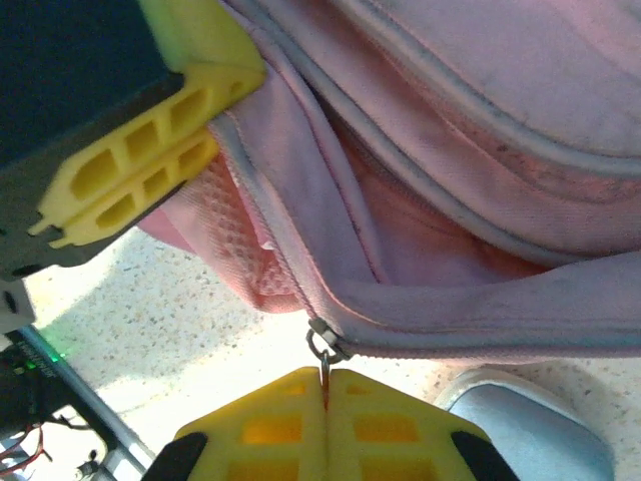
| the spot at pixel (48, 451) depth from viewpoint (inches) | 12.6 |
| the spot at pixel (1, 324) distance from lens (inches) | 3.8 |
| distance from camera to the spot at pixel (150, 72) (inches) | 2.5 |
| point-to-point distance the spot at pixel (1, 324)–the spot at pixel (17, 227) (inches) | 2.0 |
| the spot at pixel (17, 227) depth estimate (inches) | 2.5 |
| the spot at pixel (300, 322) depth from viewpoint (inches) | 9.7 |
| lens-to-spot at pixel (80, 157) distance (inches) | 2.4 |
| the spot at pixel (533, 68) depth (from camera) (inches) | 4.6 |
